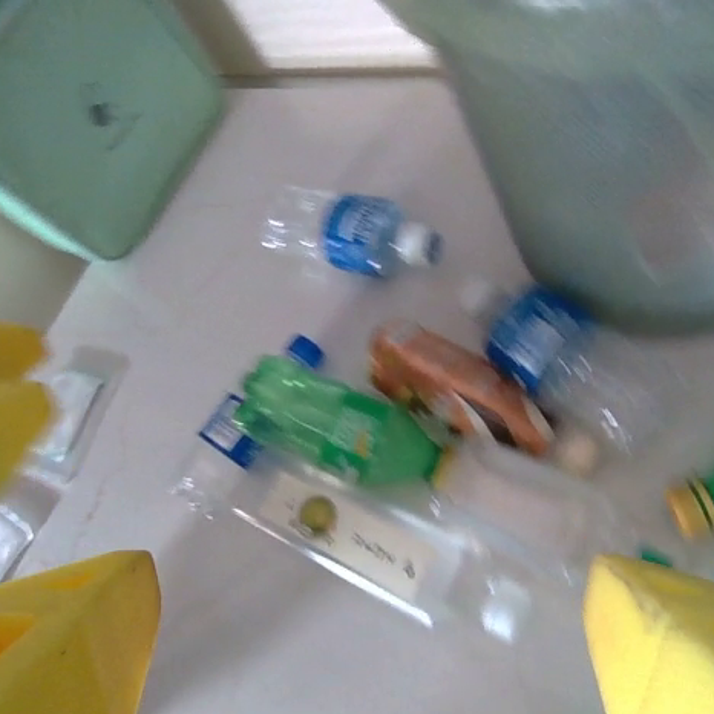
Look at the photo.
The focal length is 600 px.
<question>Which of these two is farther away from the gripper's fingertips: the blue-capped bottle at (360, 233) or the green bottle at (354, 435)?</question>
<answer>The blue-capped bottle.</answer>
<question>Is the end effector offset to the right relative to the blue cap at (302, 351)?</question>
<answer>Yes.</answer>
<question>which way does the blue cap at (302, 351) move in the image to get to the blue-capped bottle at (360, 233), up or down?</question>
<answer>Up.</answer>
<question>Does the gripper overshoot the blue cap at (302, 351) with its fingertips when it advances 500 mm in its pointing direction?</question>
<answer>Yes.</answer>
